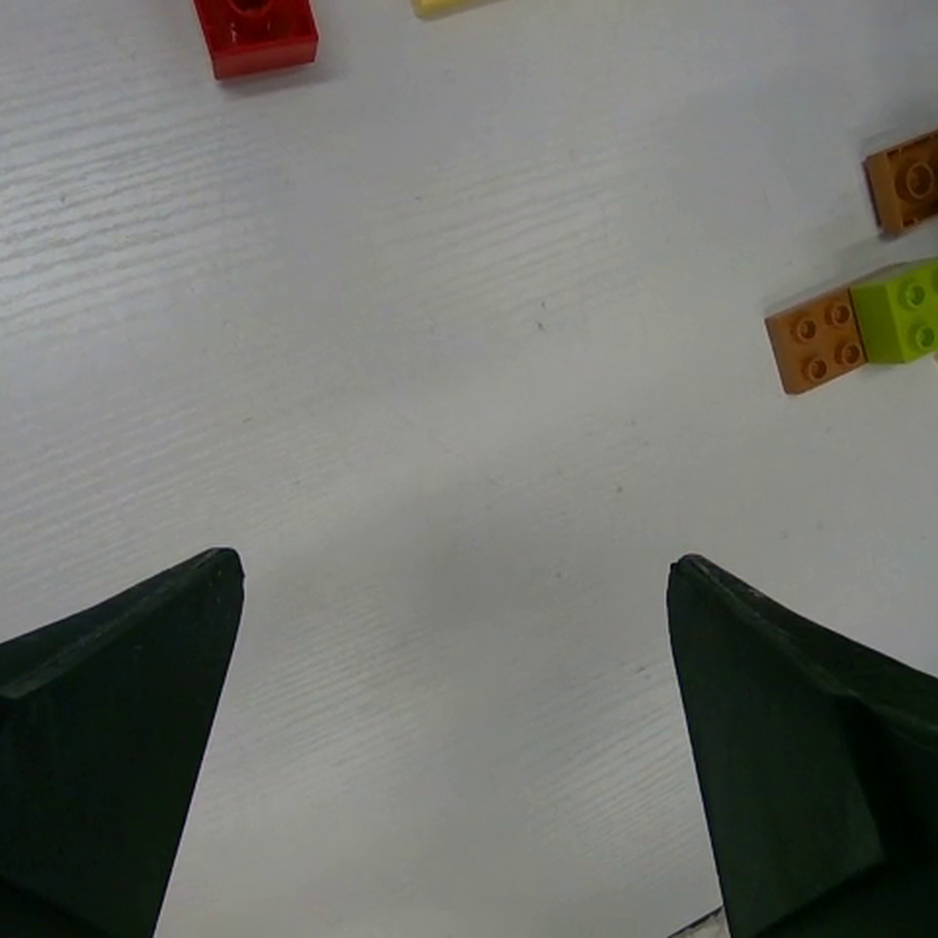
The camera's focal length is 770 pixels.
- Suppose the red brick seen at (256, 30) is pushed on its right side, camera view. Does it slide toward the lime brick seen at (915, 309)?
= no
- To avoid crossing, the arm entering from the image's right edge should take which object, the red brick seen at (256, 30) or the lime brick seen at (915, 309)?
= the lime brick
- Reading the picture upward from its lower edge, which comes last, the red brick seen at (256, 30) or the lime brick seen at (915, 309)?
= the red brick
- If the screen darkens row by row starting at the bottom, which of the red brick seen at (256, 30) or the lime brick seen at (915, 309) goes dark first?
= the lime brick
